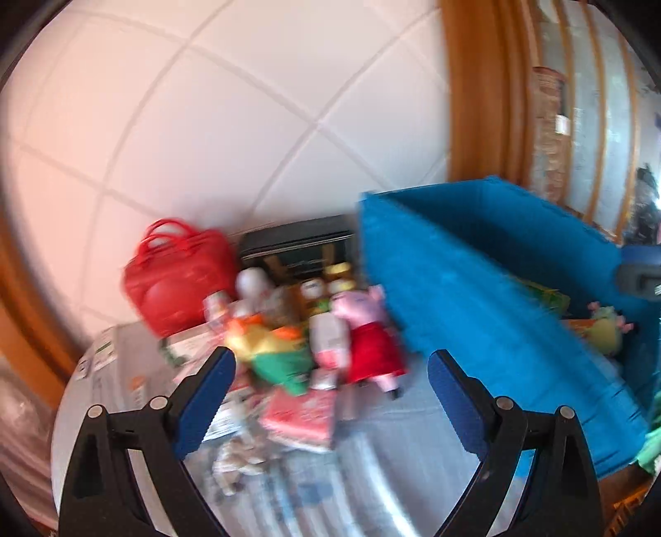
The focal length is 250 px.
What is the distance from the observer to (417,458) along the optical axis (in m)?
0.33

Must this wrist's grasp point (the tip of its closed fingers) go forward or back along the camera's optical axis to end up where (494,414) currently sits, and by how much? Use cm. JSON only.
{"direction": "back", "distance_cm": 6.9}

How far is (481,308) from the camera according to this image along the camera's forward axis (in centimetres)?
24.0

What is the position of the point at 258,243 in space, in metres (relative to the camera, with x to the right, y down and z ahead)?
(-0.168, -0.085, 0.591)

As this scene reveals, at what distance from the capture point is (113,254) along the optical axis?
1.713 feet

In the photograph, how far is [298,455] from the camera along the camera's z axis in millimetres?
353

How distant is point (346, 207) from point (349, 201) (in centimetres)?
2.1

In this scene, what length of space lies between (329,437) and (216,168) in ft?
2.06

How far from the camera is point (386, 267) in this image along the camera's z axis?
0.45m

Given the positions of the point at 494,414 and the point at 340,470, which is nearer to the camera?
the point at 494,414

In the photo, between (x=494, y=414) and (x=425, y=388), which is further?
(x=425, y=388)

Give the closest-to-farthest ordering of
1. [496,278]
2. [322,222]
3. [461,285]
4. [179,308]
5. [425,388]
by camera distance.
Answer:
[496,278]
[461,285]
[425,388]
[179,308]
[322,222]

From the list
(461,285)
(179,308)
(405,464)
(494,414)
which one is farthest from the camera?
(179,308)

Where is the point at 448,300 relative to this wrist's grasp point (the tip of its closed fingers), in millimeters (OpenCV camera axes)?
(151, -8, 166)

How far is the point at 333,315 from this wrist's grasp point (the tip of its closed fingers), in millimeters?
336

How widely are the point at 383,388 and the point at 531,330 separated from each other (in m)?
0.32

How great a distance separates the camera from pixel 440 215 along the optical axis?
53.5 cm

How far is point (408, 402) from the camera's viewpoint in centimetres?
41.6

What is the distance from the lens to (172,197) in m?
0.53

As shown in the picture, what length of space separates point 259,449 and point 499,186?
78.4 centimetres

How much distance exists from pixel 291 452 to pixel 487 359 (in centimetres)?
34.1

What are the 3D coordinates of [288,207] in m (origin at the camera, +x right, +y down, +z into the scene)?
(-0.112, -0.196, 0.675)

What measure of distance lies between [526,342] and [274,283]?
546mm

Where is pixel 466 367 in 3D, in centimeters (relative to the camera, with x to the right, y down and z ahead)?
(18.2, 11.7, 28.8)

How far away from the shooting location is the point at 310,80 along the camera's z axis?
50.0 centimetres

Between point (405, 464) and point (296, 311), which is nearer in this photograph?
point (405, 464)

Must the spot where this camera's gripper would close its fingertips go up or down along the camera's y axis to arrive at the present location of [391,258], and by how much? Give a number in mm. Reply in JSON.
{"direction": "up", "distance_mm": 69}
